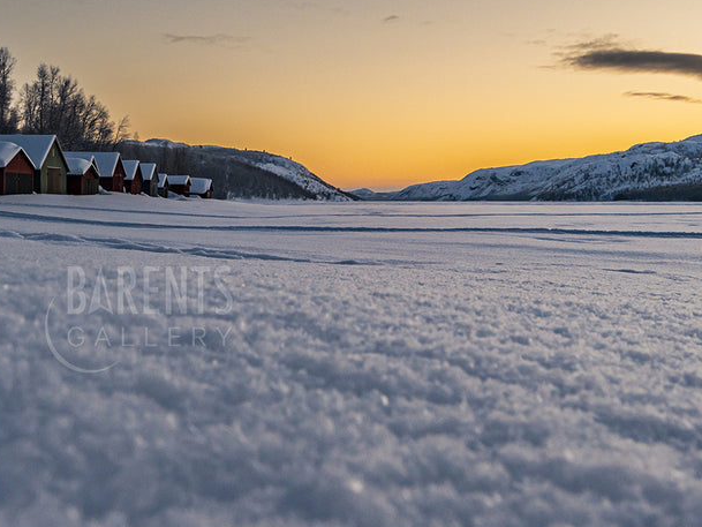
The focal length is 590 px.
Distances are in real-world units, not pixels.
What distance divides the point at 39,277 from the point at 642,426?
3847 millimetres

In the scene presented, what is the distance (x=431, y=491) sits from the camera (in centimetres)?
213

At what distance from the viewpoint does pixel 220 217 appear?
3261 cm

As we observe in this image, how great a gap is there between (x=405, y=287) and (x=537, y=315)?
136cm

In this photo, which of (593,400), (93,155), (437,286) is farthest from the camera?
(93,155)

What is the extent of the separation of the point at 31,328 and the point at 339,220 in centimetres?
2879

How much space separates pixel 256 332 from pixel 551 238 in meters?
17.5

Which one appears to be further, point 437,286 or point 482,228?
point 482,228

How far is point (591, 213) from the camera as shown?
147 feet

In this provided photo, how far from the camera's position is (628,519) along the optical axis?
6.67 ft

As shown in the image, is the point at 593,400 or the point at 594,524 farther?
the point at 593,400

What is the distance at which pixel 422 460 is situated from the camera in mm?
2295

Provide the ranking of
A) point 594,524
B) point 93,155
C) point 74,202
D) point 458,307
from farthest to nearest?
point 93,155 > point 74,202 > point 458,307 > point 594,524

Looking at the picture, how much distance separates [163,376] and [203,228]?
732 inches

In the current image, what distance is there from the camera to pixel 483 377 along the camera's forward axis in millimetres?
3075

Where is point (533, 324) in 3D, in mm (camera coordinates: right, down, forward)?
(1285, 429, 4155)

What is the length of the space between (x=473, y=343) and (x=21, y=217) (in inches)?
990

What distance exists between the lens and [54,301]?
11.9ft

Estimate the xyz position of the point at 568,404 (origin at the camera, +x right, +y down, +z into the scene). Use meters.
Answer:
(1.04, 0.67, 2.81)

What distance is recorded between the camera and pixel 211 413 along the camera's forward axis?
2.52 metres

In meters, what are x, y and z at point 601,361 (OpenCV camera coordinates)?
(1.44, 0.56, 3.39)

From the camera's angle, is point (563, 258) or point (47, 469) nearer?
point (47, 469)

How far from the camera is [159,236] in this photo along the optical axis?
1549cm
